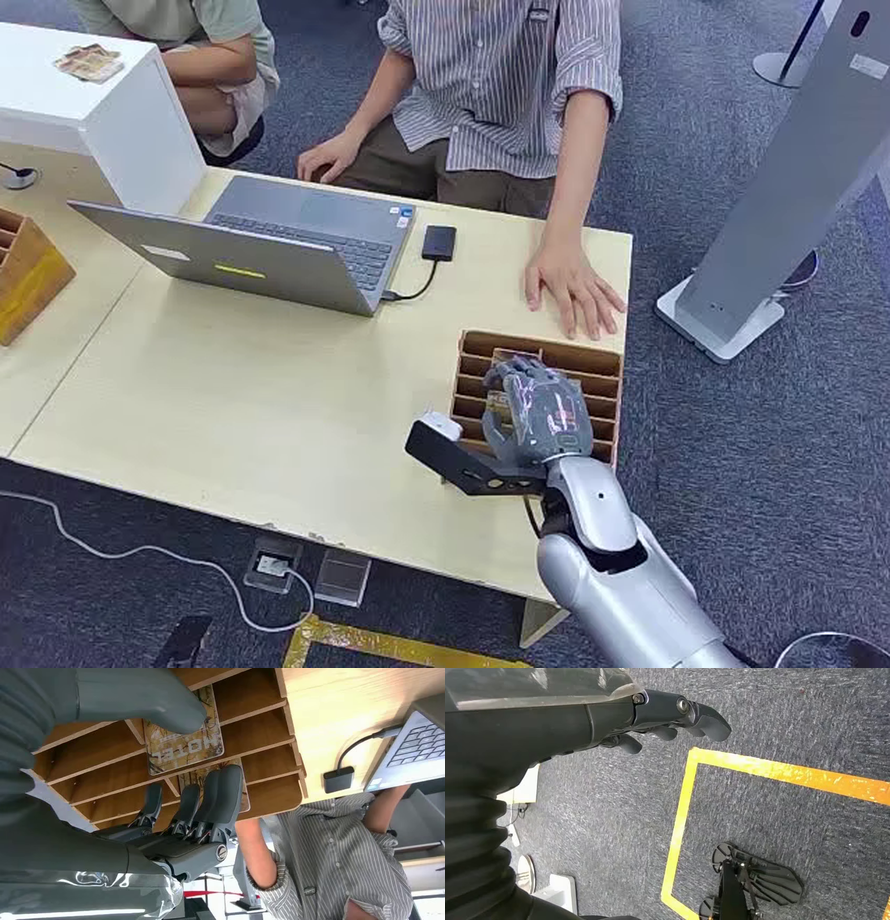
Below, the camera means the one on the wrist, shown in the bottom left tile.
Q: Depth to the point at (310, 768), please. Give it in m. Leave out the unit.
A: 0.366
